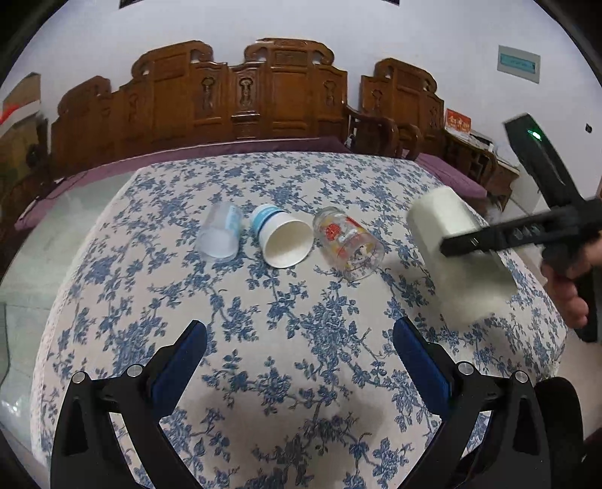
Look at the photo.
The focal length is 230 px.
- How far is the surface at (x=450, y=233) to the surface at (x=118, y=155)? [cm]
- about 163.1 centimetres
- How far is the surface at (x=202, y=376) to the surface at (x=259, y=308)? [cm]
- about 10.4 centimetres
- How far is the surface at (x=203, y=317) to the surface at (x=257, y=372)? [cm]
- about 9.2 centimetres
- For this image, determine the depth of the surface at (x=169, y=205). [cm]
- about 41.4 centimetres
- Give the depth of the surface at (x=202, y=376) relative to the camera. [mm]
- about 194 millimetres
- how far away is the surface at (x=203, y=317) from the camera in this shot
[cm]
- about 24.6 centimetres
